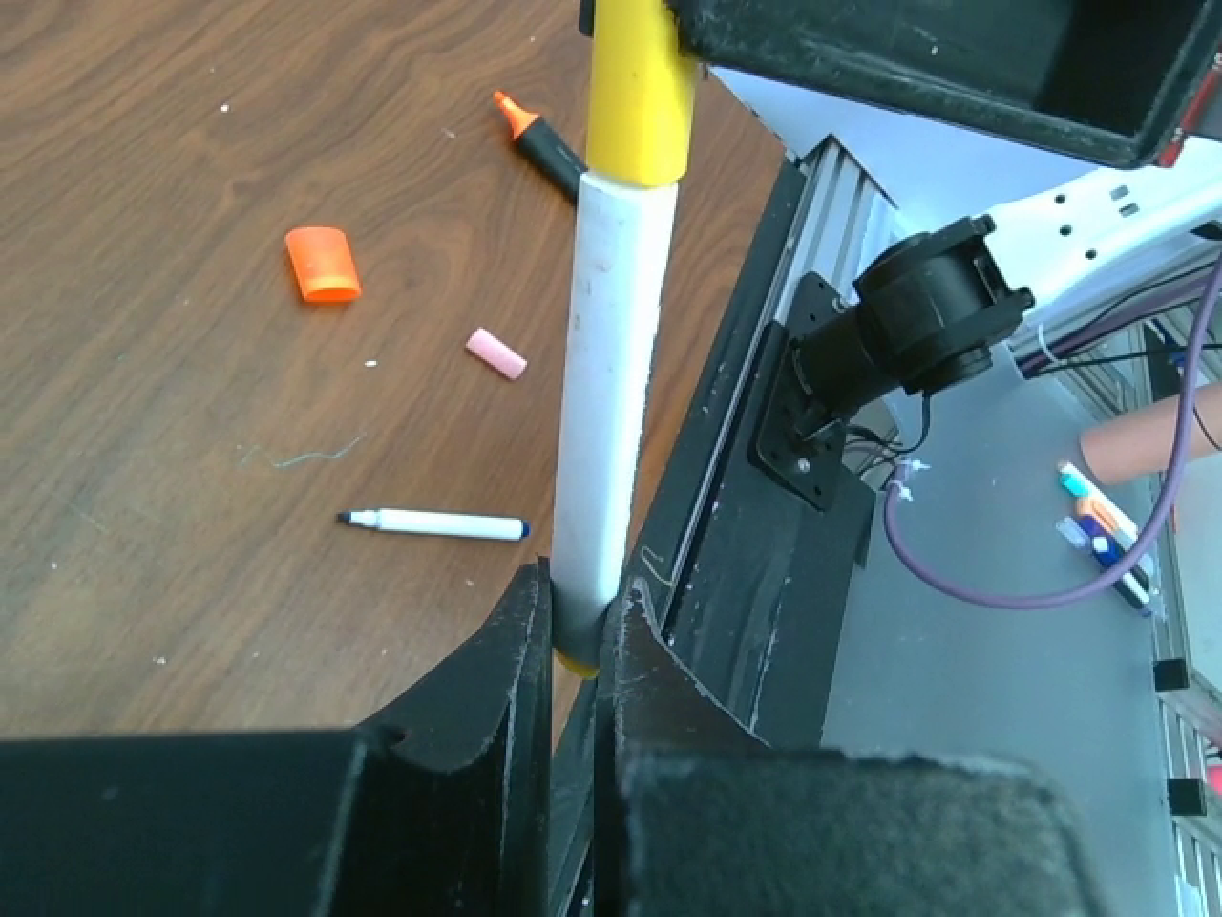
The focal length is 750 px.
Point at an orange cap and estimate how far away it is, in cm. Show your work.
Location: (321, 262)
Opposite edges: (311, 227), (333, 304)
Span in pixels = sqrt((333 - 311)^2 + (304 - 227)^2) = 80 px
Physical span: about 3.5 cm
Depth = focal length * physical span / span in pixels = 750 * 3.5 / 80 = 32.8 cm
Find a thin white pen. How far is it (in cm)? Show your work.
Location: (436, 522)
Opposite edges: (338, 517), (529, 530)
Span in pixels = sqrt((529 - 338)^2 + (530 - 517)^2) = 191 px
Physical span: about 8.5 cm
Depth = focal length * physical span / span in pixels = 750 * 8.5 / 191 = 33.4 cm
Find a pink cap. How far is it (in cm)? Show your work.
Location: (497, 352)
Opposite edges: (470, 335), (520, 373)
Span in pixels = sqrt((520 - 470)^2 + (373 - 335)^2) = 63 px
Physical span: about 3.1 cm
Depth = focal length * physical span / span in pixels = 750 * 3.1 / 63 = 36.9 cm
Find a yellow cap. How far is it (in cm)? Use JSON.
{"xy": [636, 96], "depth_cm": 8.1}
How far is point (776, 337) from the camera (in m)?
0.528
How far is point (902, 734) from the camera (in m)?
0.456
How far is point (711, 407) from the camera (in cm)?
47.2
